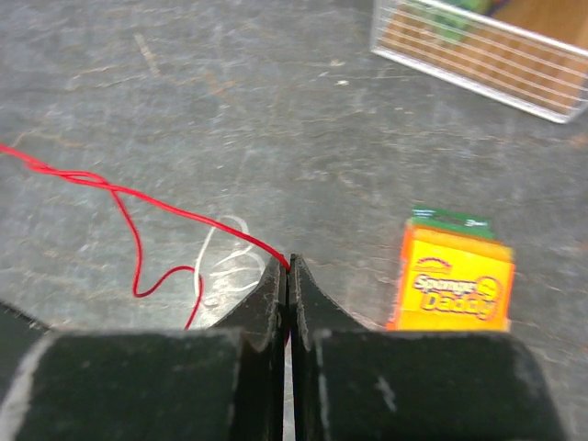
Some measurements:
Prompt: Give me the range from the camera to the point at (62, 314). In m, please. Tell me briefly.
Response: Approximately 0.359 m.

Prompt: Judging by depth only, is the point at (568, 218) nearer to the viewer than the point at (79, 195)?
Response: yes

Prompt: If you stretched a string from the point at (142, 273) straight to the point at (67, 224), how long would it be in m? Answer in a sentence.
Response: It's about 0.105 m.

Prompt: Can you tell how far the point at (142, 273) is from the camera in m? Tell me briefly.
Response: About 0.357 m from the camera.

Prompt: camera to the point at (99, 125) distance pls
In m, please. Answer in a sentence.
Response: The point at (99, 125) sits about 0.401 m away.

